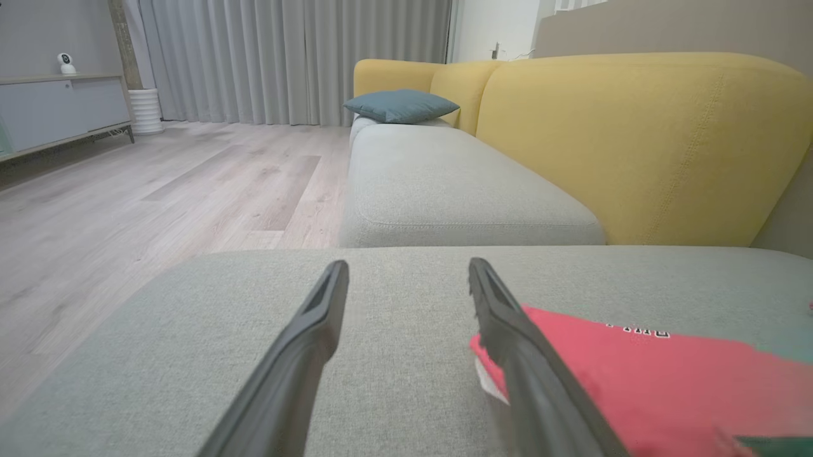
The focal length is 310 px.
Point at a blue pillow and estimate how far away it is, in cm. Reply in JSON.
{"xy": [390, 106], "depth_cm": 156.2}
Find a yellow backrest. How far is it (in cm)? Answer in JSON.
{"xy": [664, 135], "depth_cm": 57.4}
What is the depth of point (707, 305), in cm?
33.0
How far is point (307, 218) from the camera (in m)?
1.341
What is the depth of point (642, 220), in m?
0.634
